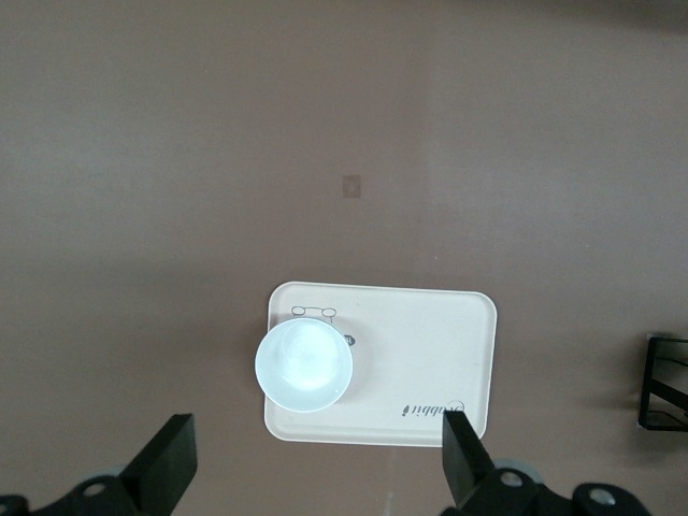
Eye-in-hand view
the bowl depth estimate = 0.552 metres.
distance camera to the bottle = Not visible.
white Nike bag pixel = No white Nike bag in view.
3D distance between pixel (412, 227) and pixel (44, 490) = 0.623 metres.
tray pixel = (431, 355)
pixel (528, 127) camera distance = 0.548 metres.
